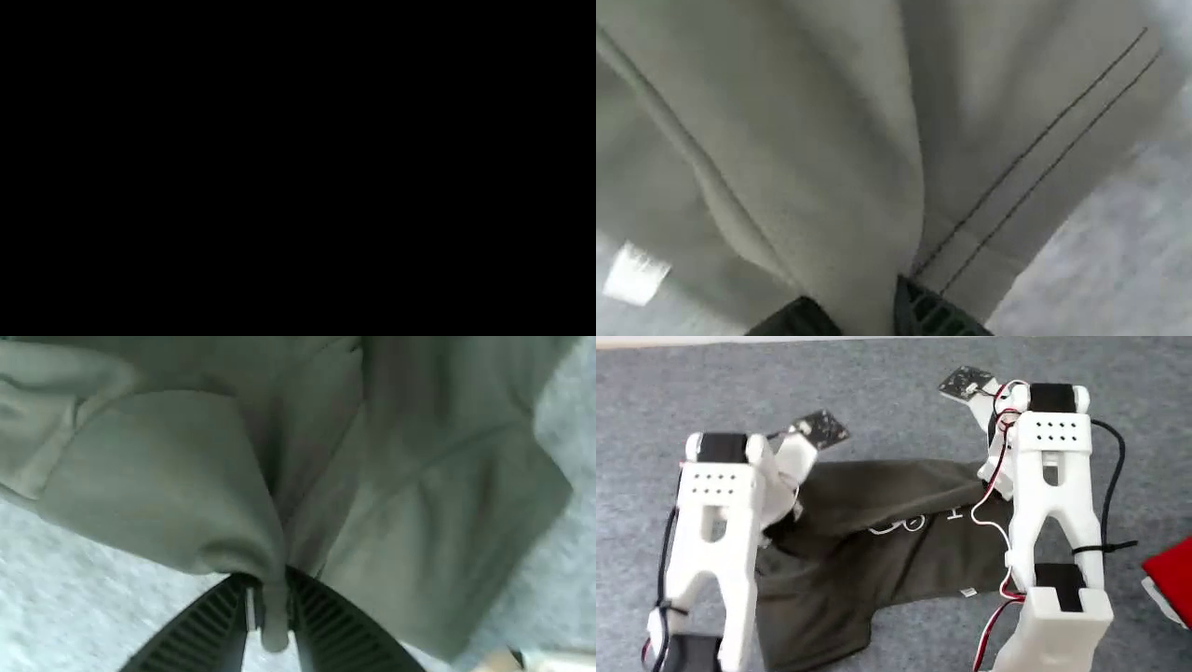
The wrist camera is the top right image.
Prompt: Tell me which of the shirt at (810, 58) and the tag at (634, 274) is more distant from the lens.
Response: The tag

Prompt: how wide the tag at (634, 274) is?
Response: 16 millimeters

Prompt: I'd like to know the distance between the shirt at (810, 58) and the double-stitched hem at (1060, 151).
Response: 79 millimeters

